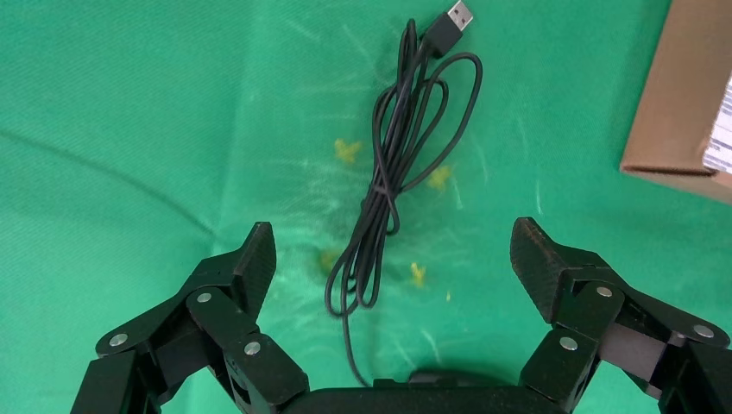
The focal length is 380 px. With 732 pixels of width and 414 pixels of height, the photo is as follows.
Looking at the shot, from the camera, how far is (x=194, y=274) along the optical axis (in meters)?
0.112

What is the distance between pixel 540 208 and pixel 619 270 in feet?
0.281

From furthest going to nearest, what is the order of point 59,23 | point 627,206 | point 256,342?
point 627,206
point 59,23
point 256,342

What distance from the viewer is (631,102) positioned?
9.40 inches

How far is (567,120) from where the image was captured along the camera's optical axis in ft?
0.749

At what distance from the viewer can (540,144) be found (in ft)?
0.741

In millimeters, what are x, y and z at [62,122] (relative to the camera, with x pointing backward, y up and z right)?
(-157, 38, -129)

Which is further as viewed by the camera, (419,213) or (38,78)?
(419,213)

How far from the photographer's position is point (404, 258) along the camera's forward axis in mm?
214

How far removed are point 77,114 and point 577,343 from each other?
19.8cm

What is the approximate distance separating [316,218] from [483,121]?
109mm

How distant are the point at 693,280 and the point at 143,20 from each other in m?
0.389

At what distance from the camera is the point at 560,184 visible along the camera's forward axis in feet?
0.771

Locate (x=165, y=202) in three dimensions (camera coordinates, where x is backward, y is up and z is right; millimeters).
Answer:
(-174, 4, -94)

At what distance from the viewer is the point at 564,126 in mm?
228

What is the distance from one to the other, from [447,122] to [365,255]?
8.5cm

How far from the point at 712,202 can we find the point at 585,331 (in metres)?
0.280

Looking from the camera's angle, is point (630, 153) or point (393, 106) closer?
point (393, 106)

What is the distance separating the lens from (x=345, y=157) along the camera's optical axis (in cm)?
19.4

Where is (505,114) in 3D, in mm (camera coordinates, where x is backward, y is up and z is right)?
(-216, 56, 79)

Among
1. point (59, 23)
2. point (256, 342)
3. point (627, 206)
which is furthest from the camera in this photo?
point (627, 206)

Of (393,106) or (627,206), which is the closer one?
(393,106)

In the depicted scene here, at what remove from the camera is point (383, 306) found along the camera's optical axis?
216mm
